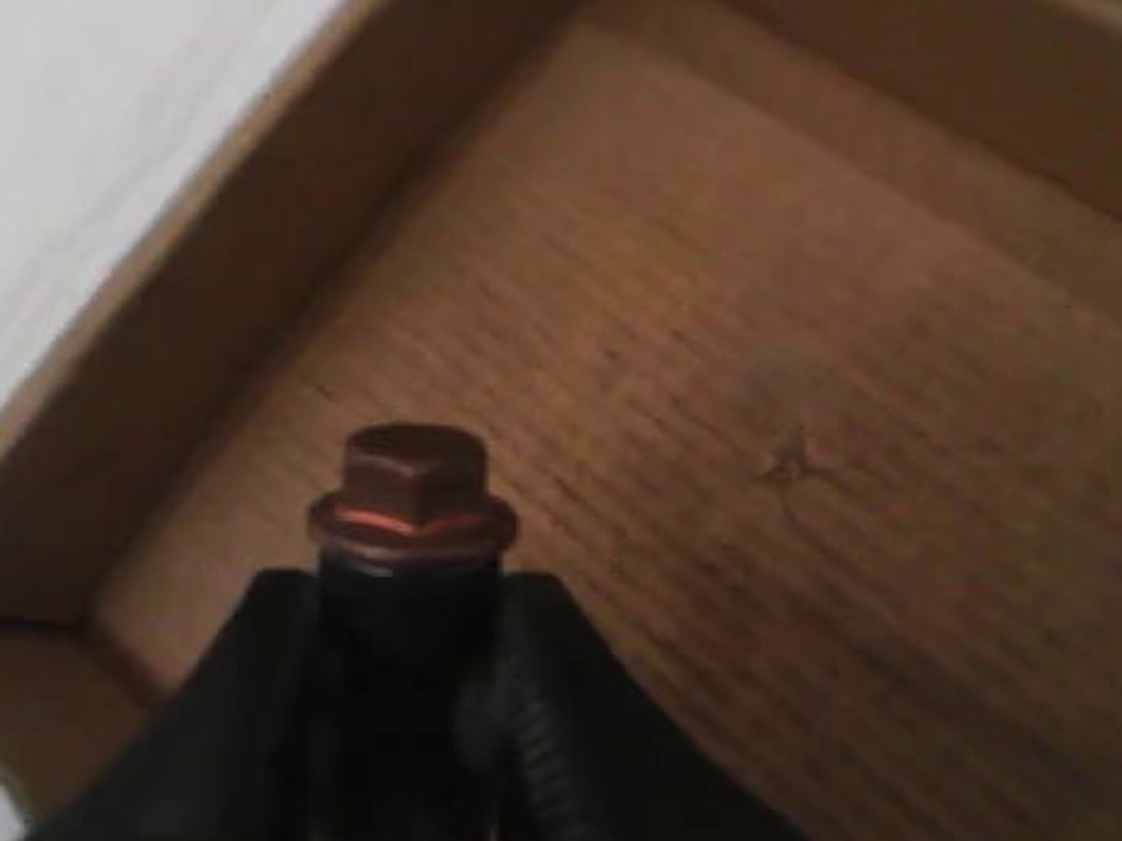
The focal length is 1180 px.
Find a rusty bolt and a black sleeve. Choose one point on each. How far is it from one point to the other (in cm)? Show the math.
Rusty bolt: pixel (413, 493), depth ≈ 10.1 cm
Black sleeve: pixel (408, 733), depth ≈ 10.3 cm
Difference across the image ≈ 2.1 cm
Depth difference = 10.3 - 10.1 = 0.2 cm
Distance = sqrt(difference across the image^2 + depth difference^2) = sqrt(2.1^2 + 0.2^2) = 2.1 cm
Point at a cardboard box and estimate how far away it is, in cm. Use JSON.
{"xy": [245, 265], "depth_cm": 17.6}
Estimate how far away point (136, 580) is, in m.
0.19
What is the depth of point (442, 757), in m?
0.10
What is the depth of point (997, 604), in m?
0.16
